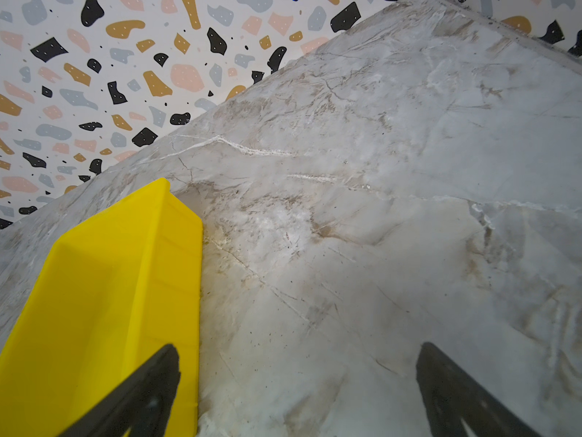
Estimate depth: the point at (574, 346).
14.0 cm or so.
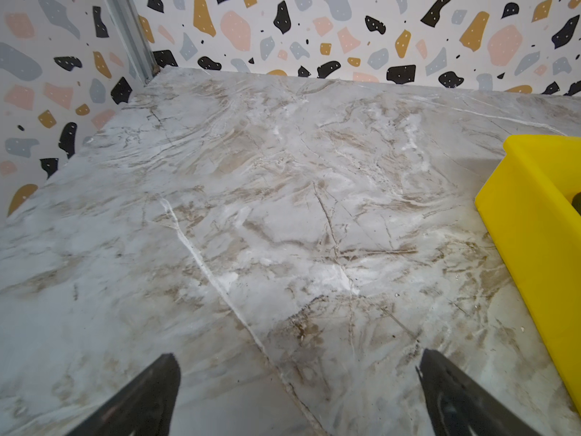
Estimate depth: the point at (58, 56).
38.6 cm or so.
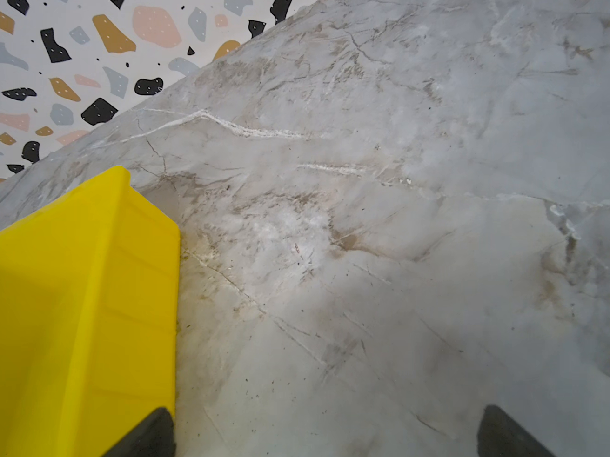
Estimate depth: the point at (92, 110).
54.7 cm or so.
